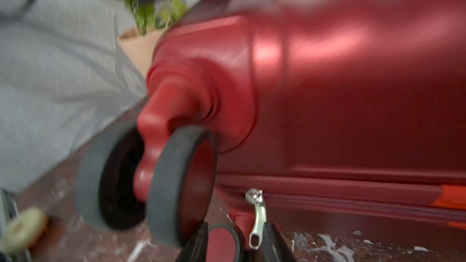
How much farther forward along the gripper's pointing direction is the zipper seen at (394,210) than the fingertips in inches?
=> The zipper seen at (394,210): 1.4 in.
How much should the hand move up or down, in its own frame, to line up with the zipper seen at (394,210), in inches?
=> The up/down move of the end effector in its own frame that lines it up with the zipper seen at (394,210) is 1.1 in down.
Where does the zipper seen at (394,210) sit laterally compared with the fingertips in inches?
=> Roughly 5.0 in to the right for the zipper seen at (394,210).
